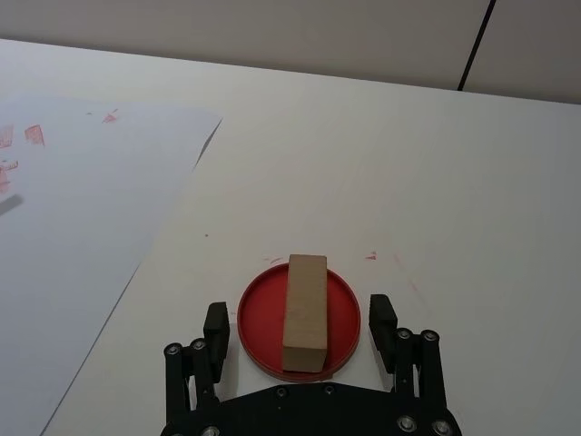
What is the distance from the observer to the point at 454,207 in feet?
0.829

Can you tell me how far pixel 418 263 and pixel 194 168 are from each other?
0.579 ft

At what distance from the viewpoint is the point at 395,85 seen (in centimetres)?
34.6

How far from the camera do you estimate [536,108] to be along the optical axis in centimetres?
32.4

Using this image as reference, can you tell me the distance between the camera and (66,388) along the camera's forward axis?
17.1cm

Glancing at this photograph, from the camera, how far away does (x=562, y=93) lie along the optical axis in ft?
1.082

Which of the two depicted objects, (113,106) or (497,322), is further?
(113,106)

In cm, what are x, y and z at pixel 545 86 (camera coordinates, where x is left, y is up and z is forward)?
(-23.8, 12.3, 32.9)

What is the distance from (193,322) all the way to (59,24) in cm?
38.8

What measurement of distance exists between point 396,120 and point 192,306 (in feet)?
0.761

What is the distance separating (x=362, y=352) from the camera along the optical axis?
17.9 cm

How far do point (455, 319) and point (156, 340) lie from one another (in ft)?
0.531

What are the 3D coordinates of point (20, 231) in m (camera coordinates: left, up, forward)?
(0.177, -0.008, 0.233)

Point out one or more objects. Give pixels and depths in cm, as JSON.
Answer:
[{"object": "paper", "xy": [83, 227], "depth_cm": 23.6}, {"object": "tabletop", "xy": [436, 163], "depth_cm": 28.3}, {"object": "stamp", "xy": [305, 309], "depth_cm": 16.6}]

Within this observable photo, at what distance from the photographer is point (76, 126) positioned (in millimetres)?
305

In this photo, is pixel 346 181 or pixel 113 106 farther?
pixel 113 106

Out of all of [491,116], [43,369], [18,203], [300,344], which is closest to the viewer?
[300,344]

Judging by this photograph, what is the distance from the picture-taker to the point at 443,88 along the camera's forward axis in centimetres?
35.4
